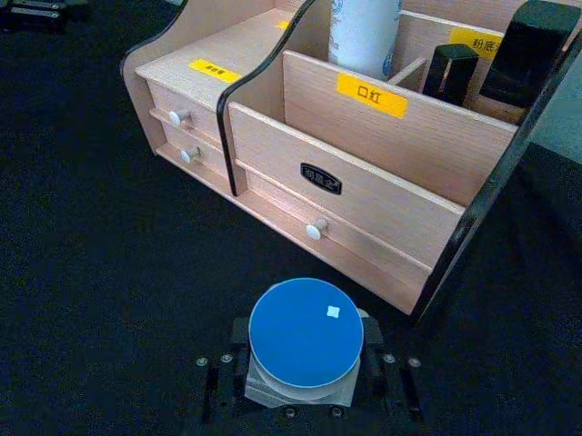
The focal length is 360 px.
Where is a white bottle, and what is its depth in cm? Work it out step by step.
Location: (365, 24)
Edge pixels: (330, 37), (395, 40)
Size in the image = sqrt((395 - 330)**2 + (40 - 37)**2) = 65 px
Real size ~ 4.2 cm
Distance from the camera = focal length * real size / size in the image = 360 * 4.2 / 65 = 23.3 cm
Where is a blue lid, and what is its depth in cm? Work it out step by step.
Location: (306, 327)
Edge pixels: (249, 333), (363, 333)
Size in the image = 363 - 249 = 114 px
Real size ~ 4.7 cm
Distance from the camera = focal length * real size / size in the image = 360 * 4.7 / 114 = 14.8 cm
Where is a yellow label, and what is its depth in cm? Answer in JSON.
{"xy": [355, 88], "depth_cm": 22.9}
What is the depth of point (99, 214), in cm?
29.5
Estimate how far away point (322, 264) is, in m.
0.257
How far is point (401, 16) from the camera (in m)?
0.242
